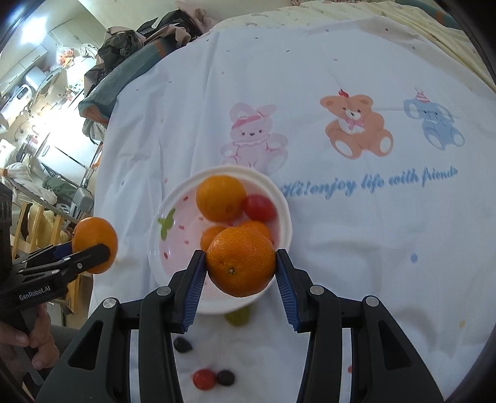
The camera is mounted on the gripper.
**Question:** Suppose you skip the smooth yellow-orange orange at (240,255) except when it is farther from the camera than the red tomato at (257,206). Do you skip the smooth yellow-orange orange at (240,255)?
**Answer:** yes

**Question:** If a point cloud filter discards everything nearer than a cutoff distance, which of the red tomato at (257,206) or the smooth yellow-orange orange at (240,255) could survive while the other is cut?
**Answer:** the red tomato

